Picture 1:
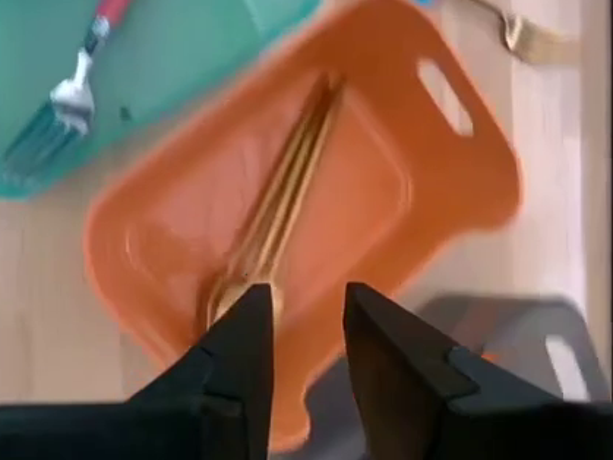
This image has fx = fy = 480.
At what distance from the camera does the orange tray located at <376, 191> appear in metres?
It's about 0.316 m away.
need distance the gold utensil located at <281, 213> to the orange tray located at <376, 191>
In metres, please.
approx 0.071 m
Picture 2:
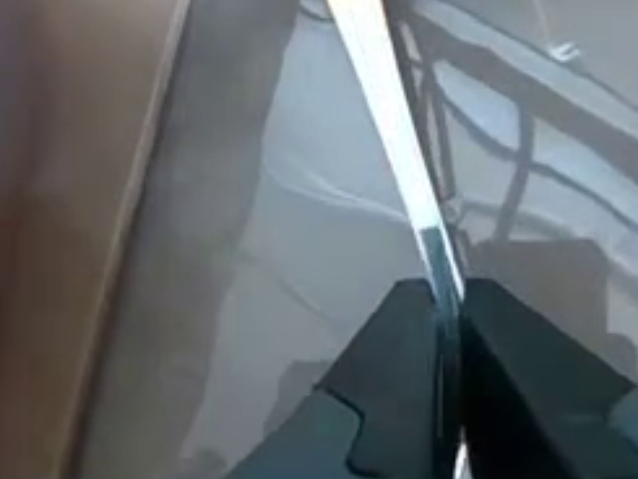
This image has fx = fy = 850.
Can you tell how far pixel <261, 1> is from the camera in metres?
The camera is 0.162 m from pixel <261, 1>.
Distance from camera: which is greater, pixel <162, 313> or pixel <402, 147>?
The farther one is pixel <162, 313>.
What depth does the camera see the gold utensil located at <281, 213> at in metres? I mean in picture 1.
The gold utensil located at <281, 213> sits about 0.281 m away.
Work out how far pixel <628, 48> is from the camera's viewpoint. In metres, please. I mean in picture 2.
0.143 m, roughly.
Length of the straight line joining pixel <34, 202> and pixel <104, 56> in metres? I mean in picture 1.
Somewhere around 0.089 m.
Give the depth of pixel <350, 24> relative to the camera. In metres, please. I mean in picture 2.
It's about 0.140 m away.
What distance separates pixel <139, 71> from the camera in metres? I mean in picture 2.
That's 0.168 m.
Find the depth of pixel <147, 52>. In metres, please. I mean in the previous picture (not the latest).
Close to 0.260 m.
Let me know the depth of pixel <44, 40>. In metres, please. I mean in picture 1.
Roughly 0.239 m from the viewpoint.
